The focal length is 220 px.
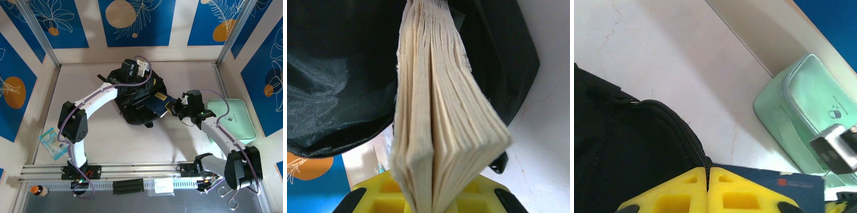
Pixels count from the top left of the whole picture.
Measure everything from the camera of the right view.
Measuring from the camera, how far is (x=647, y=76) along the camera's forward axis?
1.192 ft

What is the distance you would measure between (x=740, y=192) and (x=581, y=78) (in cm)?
24.8

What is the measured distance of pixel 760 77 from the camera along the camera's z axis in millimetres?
534

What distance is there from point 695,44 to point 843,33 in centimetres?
33.9

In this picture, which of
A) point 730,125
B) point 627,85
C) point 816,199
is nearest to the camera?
point 816,199

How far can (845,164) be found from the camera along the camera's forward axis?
0.674 ft

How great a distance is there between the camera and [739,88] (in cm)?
47.7

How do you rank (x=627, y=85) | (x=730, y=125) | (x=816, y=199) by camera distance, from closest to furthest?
(x=816, y=199), (x=627, y=85), (x=730, y=125)

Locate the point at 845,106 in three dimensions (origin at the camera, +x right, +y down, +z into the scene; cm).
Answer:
(28.6, 0.0, 50.1)

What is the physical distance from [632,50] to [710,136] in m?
0.198

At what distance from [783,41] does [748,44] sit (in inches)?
3.92

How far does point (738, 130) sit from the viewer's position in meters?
0.422

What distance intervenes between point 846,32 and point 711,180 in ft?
1.821

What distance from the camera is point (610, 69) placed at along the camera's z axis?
1.086 ft

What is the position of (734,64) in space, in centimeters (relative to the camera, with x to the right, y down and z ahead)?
(4.3, -9.6, 50.4)

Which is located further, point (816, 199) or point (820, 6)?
point (820, 6)

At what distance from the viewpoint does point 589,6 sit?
0.359 metres

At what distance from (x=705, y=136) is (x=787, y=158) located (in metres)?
0.192

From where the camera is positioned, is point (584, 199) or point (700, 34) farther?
point (700, 34)

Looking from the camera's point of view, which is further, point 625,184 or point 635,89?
point 635,89

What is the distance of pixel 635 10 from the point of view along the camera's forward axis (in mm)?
412

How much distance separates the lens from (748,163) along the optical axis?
401 millimetres

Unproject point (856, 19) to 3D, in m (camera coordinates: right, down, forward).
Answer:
(0.305, -0.190, 0.484)
